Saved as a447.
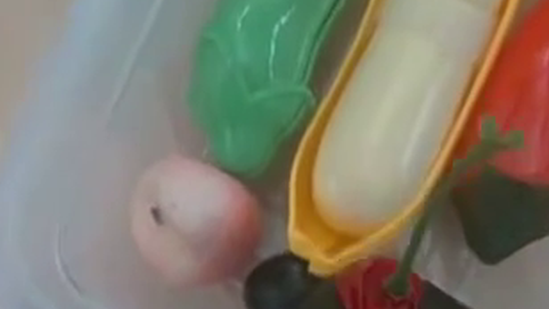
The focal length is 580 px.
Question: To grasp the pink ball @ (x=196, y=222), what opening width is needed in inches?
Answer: 1.3

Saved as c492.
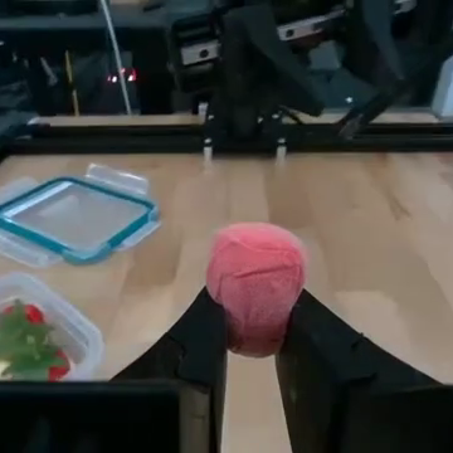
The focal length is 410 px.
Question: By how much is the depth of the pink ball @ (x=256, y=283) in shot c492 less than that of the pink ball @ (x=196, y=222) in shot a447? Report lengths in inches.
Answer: 1.8

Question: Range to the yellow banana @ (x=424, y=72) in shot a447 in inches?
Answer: 5.3

